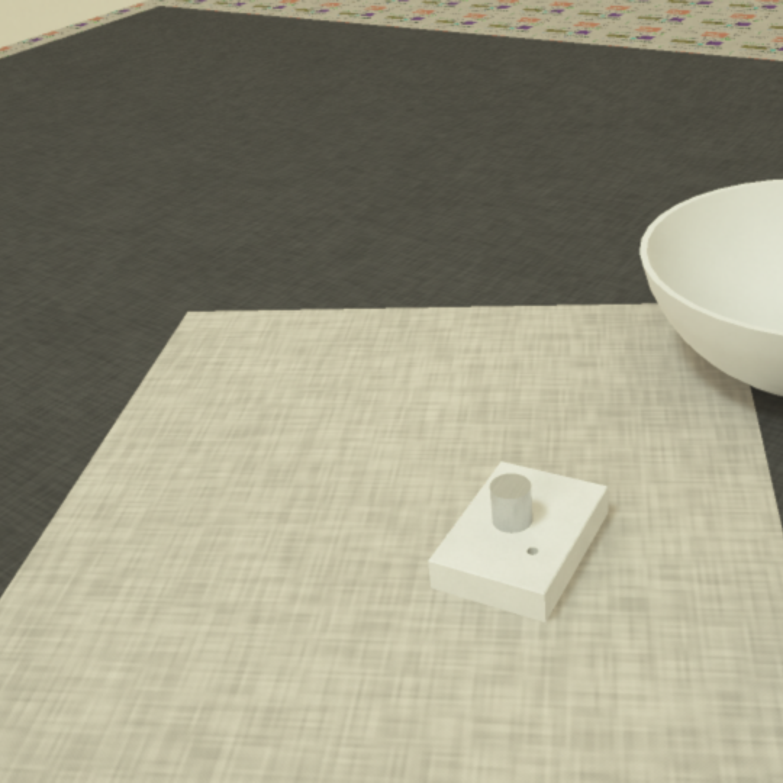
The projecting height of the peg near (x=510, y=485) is 16 millimetres.
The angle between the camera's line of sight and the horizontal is 32°.
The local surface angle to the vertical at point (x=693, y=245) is 26°.
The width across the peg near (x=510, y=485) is 16 millimetres.
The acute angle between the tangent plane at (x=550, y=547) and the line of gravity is 90°.
